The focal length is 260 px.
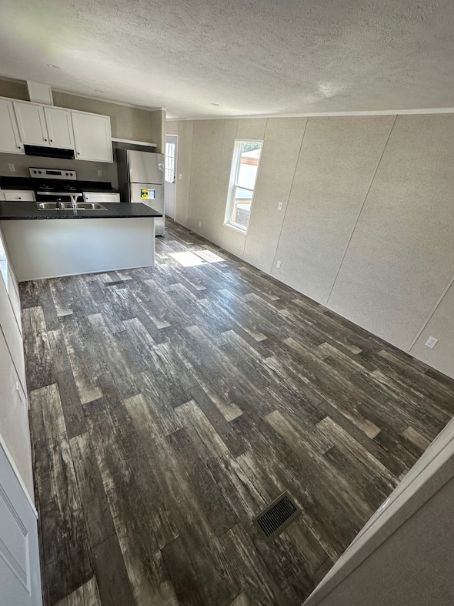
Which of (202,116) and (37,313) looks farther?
(202,116)

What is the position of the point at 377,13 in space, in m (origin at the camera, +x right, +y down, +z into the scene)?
(0.65, -1.26, 1.16)

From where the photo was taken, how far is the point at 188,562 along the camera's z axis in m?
1.24

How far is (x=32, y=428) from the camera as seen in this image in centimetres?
171

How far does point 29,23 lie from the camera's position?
1752 millimetres

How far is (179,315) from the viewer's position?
3.16 m

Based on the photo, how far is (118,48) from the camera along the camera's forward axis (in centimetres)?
200

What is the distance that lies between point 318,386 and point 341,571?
5.27 ft

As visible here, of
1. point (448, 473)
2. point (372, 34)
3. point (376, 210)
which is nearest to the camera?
point (448, 473)

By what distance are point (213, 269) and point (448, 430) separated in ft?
12.5

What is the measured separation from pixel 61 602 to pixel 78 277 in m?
3.43

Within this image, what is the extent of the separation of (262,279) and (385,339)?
206 cm

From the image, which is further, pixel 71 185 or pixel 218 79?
pixel 71 185

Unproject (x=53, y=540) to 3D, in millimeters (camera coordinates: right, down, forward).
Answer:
(-873, 1196, 1238)

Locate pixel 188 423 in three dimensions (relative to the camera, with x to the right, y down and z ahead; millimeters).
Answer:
(-292, 911, 1913)

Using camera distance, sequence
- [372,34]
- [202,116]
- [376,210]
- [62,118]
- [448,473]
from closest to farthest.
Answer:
[448,473]
[372,34]
[376,210]
[62,118]
[202,116]

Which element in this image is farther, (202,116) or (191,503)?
(202,116)

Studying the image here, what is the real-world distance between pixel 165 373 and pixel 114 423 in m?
0.60

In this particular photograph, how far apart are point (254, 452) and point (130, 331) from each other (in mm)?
1741

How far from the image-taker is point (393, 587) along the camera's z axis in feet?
2.50

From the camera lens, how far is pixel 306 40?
149cm

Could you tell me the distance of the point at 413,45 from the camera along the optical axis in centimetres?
139

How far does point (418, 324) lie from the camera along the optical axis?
3.00 meters
